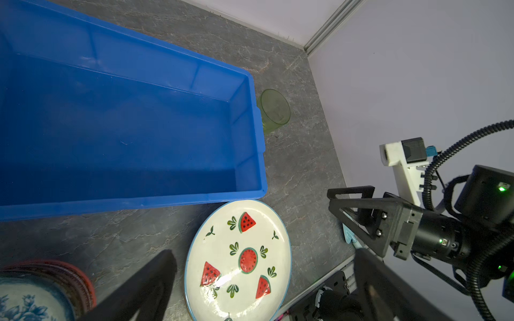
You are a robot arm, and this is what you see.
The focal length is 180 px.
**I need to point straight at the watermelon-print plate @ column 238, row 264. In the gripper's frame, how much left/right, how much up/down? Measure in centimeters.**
You'd move 3.6 centimeters to the left and 21.6 centimeters down.

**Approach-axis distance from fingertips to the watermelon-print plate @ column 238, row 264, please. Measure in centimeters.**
Roughly 14.7 centimeters ahead of the tips.

